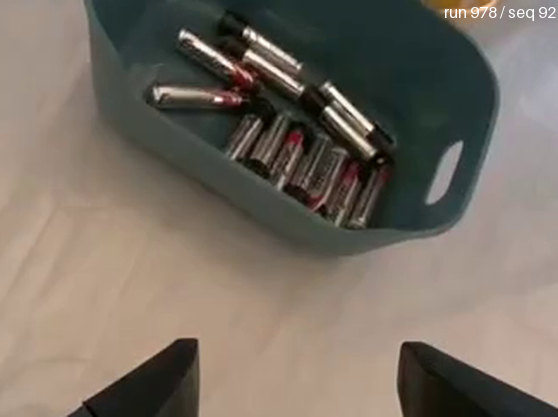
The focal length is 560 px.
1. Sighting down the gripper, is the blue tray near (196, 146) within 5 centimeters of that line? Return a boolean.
True
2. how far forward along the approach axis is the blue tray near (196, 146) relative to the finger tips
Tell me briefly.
Still 10.4 centimeters.
